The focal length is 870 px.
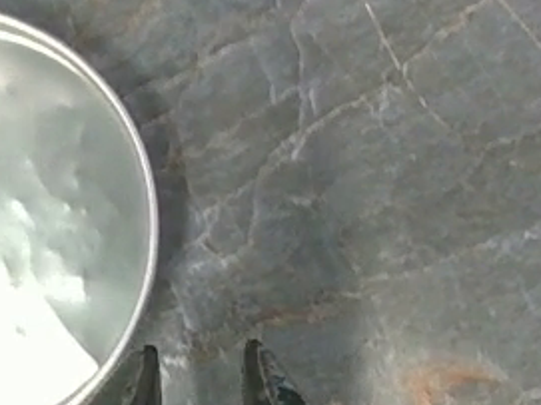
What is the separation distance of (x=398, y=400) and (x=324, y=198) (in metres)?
0.042

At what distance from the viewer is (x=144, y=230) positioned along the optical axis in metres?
0.169

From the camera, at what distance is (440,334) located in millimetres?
168

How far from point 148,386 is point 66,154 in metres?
0.064

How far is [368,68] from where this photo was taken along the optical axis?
17.0 centimetres

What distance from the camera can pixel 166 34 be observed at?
17.1 centimetres

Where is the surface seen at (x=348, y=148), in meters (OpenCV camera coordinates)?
(0.015, -0.010, 0.170)

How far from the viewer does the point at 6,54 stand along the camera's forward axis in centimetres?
17.0

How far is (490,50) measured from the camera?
17.0cm

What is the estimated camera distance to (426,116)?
6.69 inches

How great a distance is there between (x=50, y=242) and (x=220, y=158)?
38 millimetres

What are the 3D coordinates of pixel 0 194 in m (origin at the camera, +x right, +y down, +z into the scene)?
(-0.054, -0.002, 0.169)

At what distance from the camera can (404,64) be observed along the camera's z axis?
0.170 meters

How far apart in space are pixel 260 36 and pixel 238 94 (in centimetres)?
1.2

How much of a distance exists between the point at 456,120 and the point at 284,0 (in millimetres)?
40

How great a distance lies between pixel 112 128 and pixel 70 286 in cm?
3.2

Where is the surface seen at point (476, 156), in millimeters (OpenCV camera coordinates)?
(39, -8, 170)

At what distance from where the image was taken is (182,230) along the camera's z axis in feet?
0.555
